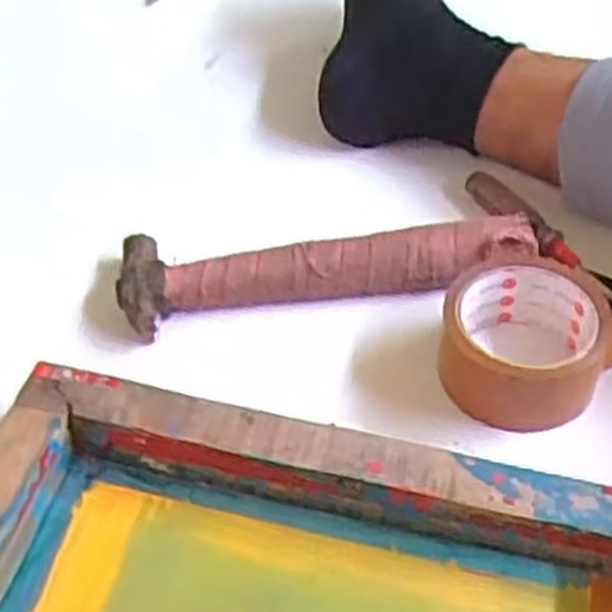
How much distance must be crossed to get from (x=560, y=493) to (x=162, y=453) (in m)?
0.205

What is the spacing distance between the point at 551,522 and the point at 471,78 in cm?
36.7

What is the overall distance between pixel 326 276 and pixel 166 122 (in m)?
0.793

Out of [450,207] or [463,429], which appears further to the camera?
[450,207]

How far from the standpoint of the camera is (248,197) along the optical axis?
127.4 centimetres

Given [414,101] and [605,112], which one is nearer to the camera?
[605,112]

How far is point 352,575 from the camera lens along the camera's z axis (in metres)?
0.484

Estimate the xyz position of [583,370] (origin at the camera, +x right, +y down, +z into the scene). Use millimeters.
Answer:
(149, 35, 521)

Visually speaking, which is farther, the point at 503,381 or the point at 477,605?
the point at 503,381

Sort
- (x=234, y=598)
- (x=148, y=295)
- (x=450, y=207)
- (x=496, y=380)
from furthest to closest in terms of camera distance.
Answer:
(x=450, y=207) > (x=148, y=295) > (x=496, y=380) > (x=234, y=598)

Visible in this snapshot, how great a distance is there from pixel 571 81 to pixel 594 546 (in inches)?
13.38

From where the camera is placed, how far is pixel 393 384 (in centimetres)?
58.3

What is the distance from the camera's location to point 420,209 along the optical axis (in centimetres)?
71.3

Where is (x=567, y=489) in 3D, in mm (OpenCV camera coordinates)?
(130, 92, 484)

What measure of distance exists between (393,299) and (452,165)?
0.406 feet

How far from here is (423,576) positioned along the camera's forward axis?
1.592 feet

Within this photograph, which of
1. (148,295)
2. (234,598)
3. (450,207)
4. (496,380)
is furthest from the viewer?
(450,207)

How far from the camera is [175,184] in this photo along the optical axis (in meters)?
1.387

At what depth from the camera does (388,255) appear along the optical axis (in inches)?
23.82

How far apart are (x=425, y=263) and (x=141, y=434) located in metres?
0.206

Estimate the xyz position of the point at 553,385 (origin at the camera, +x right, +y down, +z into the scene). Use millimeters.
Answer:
(134, 43, 526)

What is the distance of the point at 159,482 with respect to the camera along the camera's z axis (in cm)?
52.8

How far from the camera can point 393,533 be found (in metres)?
0.503
